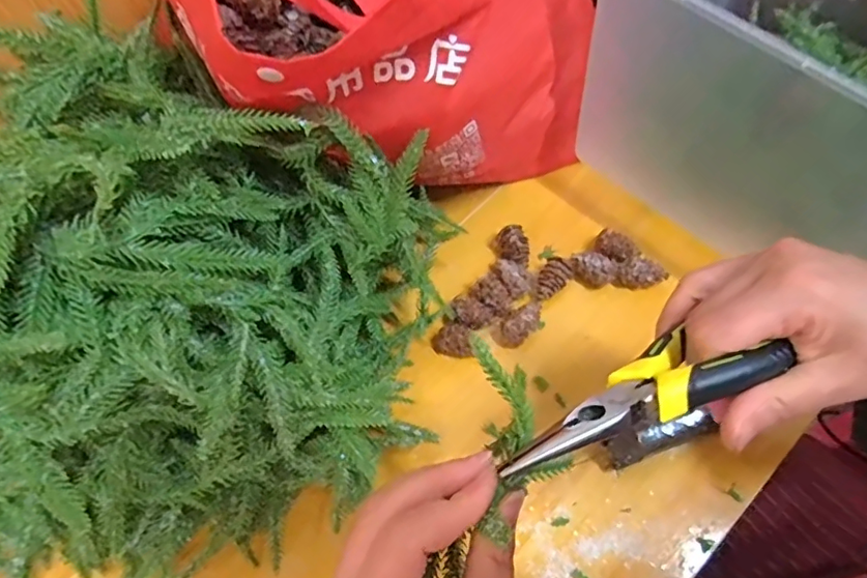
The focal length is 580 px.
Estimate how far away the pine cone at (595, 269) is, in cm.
44.2
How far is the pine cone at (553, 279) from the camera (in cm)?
43.9
